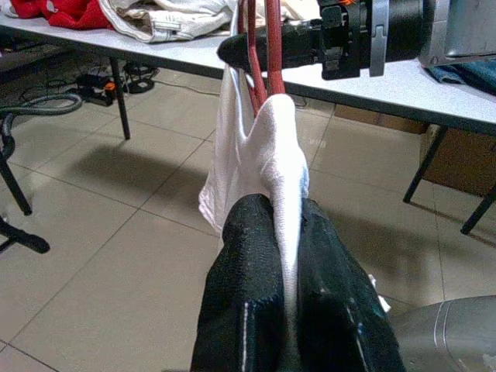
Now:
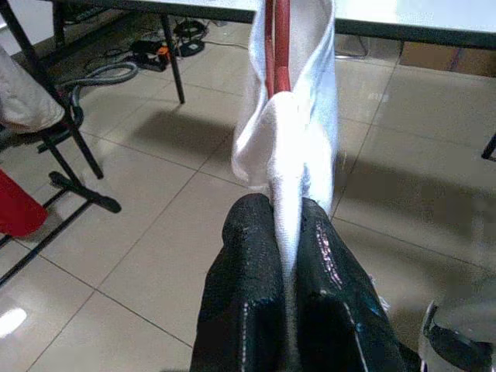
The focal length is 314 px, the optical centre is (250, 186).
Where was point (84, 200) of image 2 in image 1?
[6, 238]
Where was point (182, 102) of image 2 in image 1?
[127, 138]
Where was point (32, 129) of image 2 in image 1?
out of view
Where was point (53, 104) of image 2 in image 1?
out of view
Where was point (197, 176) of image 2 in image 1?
[138, 214]
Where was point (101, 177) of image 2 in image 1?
[28, 213]
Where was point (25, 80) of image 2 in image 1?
out of view
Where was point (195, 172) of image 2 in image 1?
[137, 210]
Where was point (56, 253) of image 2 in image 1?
out of view
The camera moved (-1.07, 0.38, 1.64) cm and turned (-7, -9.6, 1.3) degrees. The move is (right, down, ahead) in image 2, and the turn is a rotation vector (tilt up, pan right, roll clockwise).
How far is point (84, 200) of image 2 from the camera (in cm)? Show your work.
Match in image 1: (6, 238)
Lens distortion: small
With the camera's turn undone = (6, 238) rotated by (7, 9.6, -1.3) degrees = (84, 200)
Disparity in x = 84 − 84 = 0 px, too small to triangulate
Estimated depth ≈ 116.5 cm
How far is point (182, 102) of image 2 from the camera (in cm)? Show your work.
Match in image 1: (127, 138)
Lens distortion: small
With the camera's turn undone = (127, 138) rotated by (7, 9.6, -1.3) degrees = (181, 103)
Disparity in x = 181 − 182 = -1 px, too small to triangulate
Estimated depth ≈ 154.3 cm
